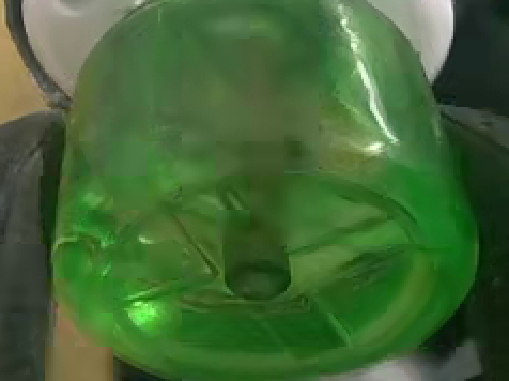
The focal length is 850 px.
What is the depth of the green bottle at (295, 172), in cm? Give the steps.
Actual span ≈ 4.0 cm
Endpoints: (63, 172), (458, 172)
Apparent span = 458 - 63 = 395 px
Distance = focal length * actual span / apparent span = 850 * 4.0 / 395 = 8.6 cm
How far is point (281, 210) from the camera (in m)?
0.08
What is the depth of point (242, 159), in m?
0.08
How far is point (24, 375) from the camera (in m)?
0.07
